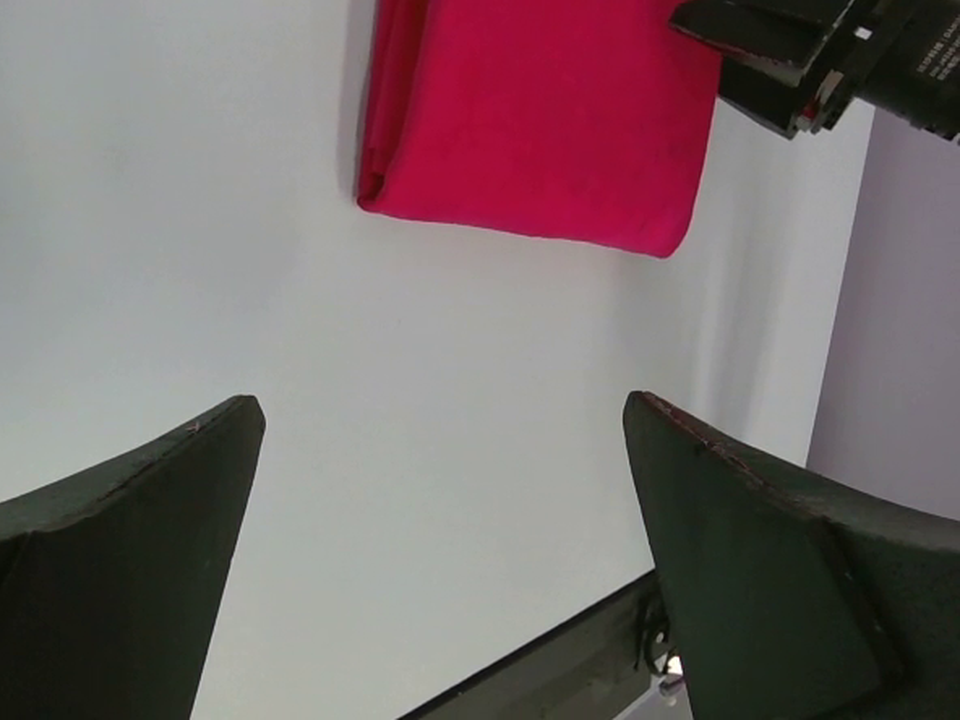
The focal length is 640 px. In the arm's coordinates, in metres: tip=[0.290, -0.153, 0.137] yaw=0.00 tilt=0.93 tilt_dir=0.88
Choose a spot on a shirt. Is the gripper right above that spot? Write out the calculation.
Shirt: at (547, 88)
Spot straight below the gripper: (225, 329)
Gap right in the picture ~ 0.149 m
Gap up in the picture ~ 0.098 m
Picture right, in the arm's axes = (cos(yaw), sin(yaw)) = (cos(0.00), sin(0.00)) = (1.000, 0.000)
Picture up, in the arm's axes = (-sin(yaw), cos(yaw)) = (0.000, 1.000)
Move = gap right * picture right + gap up * picture up = 0.149 * (1.000, 0.000) + 0.098 * (0.000, 1.000) = (0.149, 0.098) m
Target = tip + move = (0.290, -0.153) + (0.149, 0.098) = (0.439, -0.055) m
Length of the move = sqrt(0.149**2 + 0.098**2) = 0.178 m
Lined up (within 0.02 m)? 0.178 >= 0.02, so no
